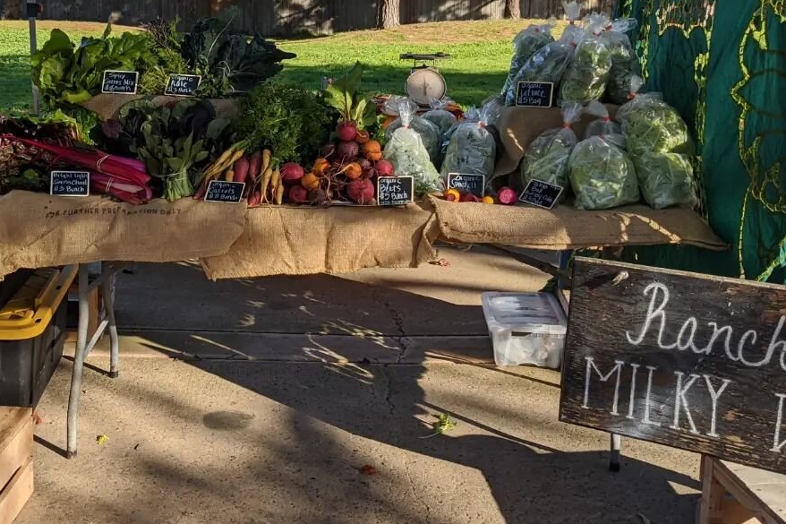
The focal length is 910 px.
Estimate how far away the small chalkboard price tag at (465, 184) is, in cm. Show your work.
Endpoints: (446, 186), (484, 186)
True size ≈ 16.5 cm
Size in pixels = 484 − 446 = 38 px
Depth = focal length × true size ÷ size in pixels = 910 × 16.5 ÷ 38 = 395.1 cm
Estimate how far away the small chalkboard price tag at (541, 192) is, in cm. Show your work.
Endpoints: (522, 190), (559, 199)
True size ≈ 15.7 cm
Size in pixels = √((559 − 522)² + (199 − 190)²) = 38 px
Depth = focal length × true size ÷ size in pixels = 910 × 15.7 ÷ 38 = 376.0 cm
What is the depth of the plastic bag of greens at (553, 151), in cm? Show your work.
Endpoints: (574, 105), (555, 185)
True size ≈ 36.1 cm
Size in pixels = √((574 − 555)² + (185 − 105)²) = 82 px
Depth = focal length × true size ÷ size in pixels = 910 × 36.1 ÷ 82 = 400.6 cm
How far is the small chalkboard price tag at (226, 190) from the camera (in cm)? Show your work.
Endpoints: (205, 190), (243, 192)
True size ≈ 15.0 cm
Size in pixels = √((243 − 205)² + (192 − 190)²) = 38 px
Depth = focal length × true size ÷ size in pixels = 910 × 15.0 ÷ 38 = 359.2 cm
